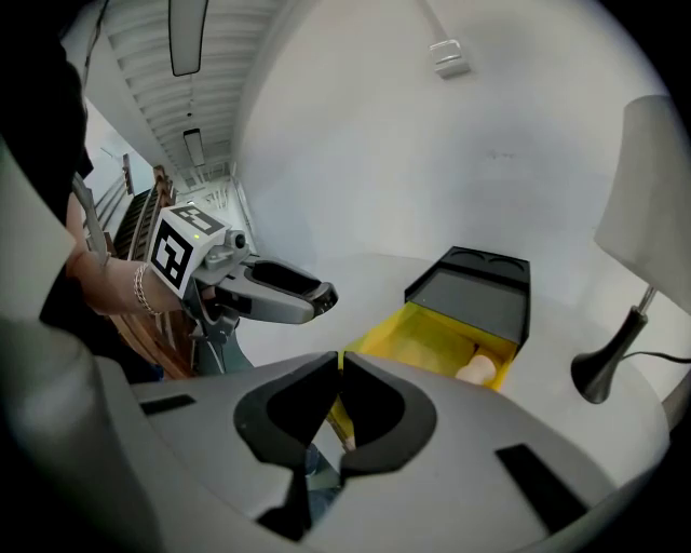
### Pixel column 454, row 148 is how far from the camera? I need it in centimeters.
31.0 centimeters.

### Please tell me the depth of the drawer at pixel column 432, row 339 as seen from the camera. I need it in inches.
9.9 inches.

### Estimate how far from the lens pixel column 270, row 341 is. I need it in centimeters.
34.0 centimeters.

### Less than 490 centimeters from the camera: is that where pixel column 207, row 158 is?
Yes.

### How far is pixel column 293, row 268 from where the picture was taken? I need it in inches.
8.5 inches.

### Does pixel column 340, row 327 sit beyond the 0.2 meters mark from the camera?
Yes.

